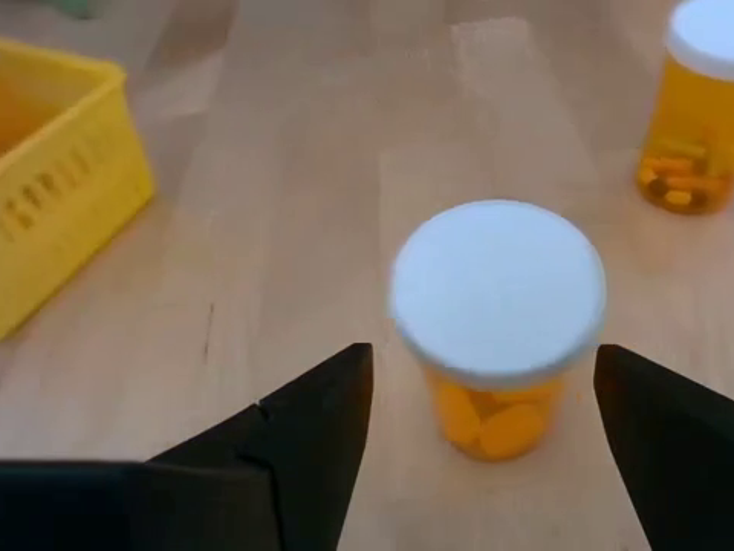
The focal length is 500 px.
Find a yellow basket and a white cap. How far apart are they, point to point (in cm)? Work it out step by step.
Yellow basket: at (28, 221), depth ≈ 17.3 cm
White cap: at (497, 285), depth ≈ 10.3 cm
Difference in the image plane ≈ 15.7 cm
Depth difference = 17.3 - 10.3 = 7.0 cm
Straight-line distance = sqrt(difference in the image plane^2 + depth difference^2) = sqrt(15.7^2 + 7.0^2) = 17.2 cm
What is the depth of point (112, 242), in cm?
21.4
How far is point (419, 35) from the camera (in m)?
0.29
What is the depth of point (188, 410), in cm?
16.4
